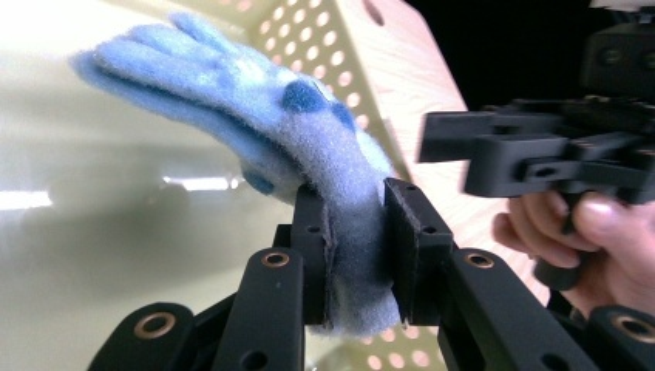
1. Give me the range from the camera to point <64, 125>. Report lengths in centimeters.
Approx. 15.1 centimeters
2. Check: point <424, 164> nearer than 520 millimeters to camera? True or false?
True
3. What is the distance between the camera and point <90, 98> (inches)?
Approx. 6.4 inches
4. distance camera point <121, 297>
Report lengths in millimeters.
Approx. 144 millimeters
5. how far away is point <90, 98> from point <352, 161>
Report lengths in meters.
Approx. 0.152 meters
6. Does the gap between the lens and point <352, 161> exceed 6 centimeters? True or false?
True
